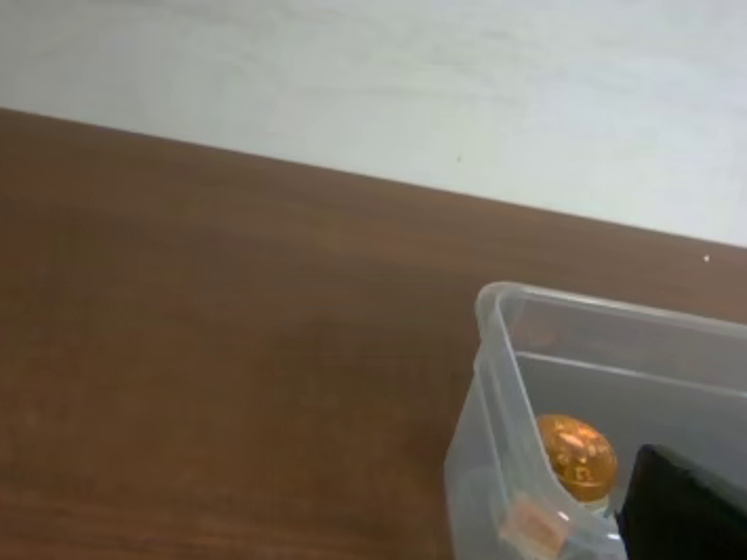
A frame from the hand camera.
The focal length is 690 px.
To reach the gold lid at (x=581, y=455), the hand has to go right.
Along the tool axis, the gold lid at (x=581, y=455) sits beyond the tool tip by 15 cm.
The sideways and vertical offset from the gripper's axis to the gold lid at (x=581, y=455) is 12 cm to the right and 13 cm down.
